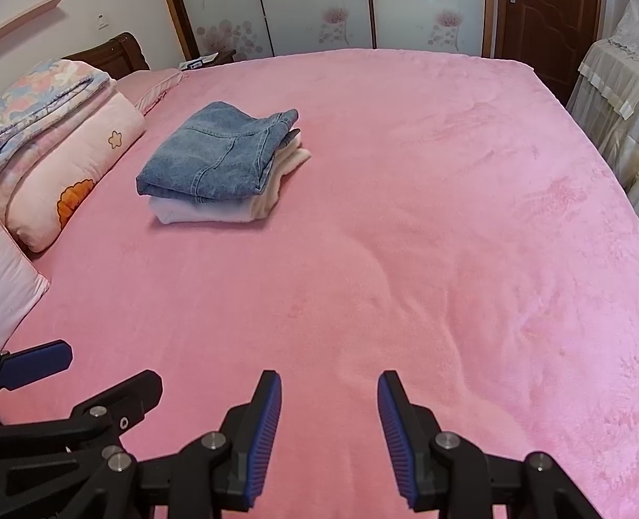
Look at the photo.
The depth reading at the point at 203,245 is 22 inches.
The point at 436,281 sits 17 inches from the camera.
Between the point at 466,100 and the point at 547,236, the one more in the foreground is the point at 547,236.
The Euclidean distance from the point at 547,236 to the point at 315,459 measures 20 inches.
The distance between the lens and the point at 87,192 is 32 inches.
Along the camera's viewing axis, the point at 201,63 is 67 inches out.
